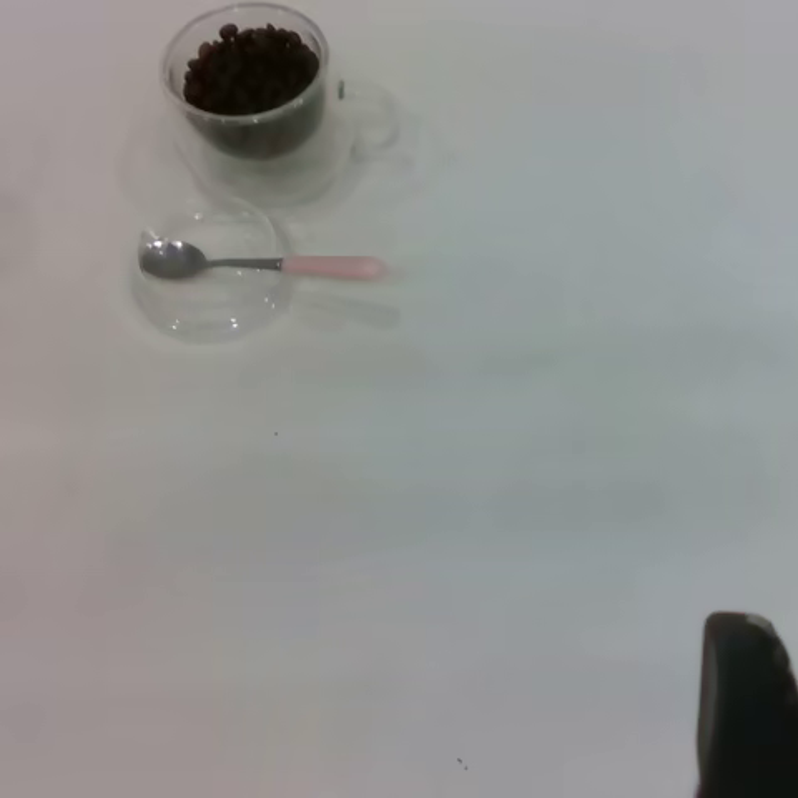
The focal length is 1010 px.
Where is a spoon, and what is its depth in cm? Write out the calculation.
Pixel: (163, 258)
Edges: (138, 256), (377, 277)
Apparent size = √((377 - 138)² + (277 - 256)²) = 240 px
True size ≈ 13.0 cm
Distance = focal length × true size / apparent size = 1010 × 13.0 / 240 = 54.7 cm
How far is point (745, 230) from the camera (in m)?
0.576
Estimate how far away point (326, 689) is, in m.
0.452
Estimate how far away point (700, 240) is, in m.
0.572
